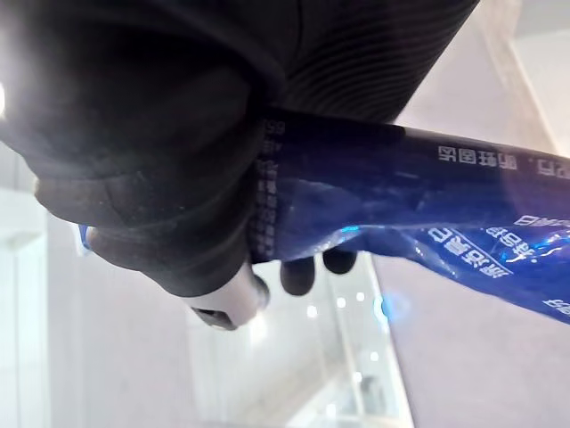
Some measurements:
- I'm trying to figure out if the point at (250,139) or the tube at (427,204) is closer to the camera. Which?
- The point at (250,139)
- At what distance from the camera does the point at (389,52) appear? Roughly is fine.
- 0.07 meters
- Depth estimate for the point at (295,219), please. Roughly is fine.
- 0.09 meters
- Length of the straight line joining the point at (388,218) and the point at (250,139)? Roughly is fine.
- 0.05 meters
